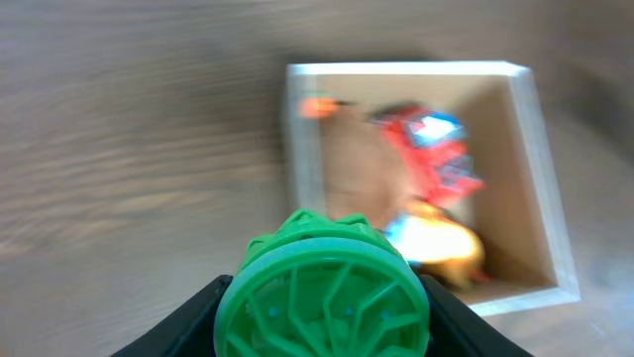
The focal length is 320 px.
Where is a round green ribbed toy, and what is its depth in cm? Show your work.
Location: (324, 298)
Edges: (231, 283), (420, 283)
Span in pixels = 420 - 231 = 189 px
True span ≈ 4.4 cm
Distance from the camera = focal length · true span / span in pixels = 320 · 4.4 / 189 = 7.4 cm
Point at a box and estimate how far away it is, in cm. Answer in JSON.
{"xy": [480, 90], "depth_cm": 29.8}
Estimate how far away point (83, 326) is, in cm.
26.3
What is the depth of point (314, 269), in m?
0.07
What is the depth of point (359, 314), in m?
0.07
